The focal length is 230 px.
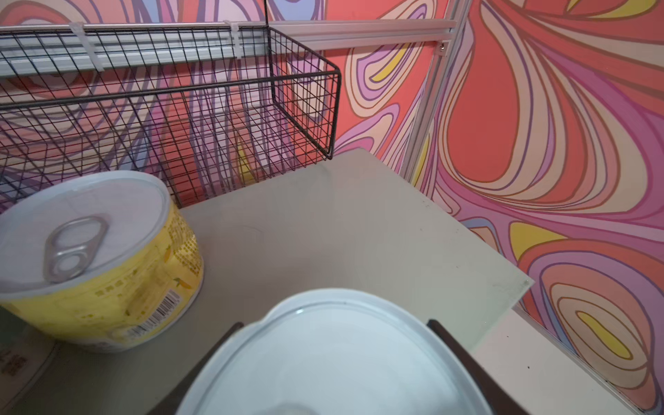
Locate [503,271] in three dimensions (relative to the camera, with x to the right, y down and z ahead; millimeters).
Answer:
(132, 49, 182)

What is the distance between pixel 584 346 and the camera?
1.631ft

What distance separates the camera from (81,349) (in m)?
0.129

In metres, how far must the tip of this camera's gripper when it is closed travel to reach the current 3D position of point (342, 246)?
0.096

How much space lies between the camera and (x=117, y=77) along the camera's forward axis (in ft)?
0.866

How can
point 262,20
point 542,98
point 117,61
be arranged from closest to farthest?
point 117,61 < point 262,20 < point 542,98

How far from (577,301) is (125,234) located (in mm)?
727

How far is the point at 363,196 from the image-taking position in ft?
0.765

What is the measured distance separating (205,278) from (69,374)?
0.238 ft

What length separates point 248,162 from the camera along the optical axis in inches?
16.40

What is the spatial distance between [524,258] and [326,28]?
1.995 feet

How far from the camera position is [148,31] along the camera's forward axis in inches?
8.83

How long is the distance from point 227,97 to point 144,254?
0.293 metres

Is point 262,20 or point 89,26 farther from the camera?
point 262,20

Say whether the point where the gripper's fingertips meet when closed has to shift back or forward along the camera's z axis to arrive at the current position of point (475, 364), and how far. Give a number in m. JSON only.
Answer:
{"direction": "back", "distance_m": 0.029}

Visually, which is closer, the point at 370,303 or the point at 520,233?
the point at 370,303

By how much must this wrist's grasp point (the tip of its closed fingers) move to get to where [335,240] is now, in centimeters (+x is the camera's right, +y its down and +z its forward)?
(0.2, -2.2, 9.8)

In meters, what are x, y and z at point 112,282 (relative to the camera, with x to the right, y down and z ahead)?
(-0.099, 0.033, 0.103)

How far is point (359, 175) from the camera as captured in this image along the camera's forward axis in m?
0.256

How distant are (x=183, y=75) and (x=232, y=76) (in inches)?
2.37

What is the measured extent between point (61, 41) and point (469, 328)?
382 mm

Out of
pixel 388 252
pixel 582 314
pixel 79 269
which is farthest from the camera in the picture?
pixel 582 314

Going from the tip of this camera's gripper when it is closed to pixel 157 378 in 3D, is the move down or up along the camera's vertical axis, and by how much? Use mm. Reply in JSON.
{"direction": "down", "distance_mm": 35}

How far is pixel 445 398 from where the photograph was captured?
0.198 ft

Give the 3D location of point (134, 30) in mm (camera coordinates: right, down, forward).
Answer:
(-190, -153, 219)

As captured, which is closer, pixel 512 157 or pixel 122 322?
pixel 122 322

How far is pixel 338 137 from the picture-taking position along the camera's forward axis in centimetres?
51.1
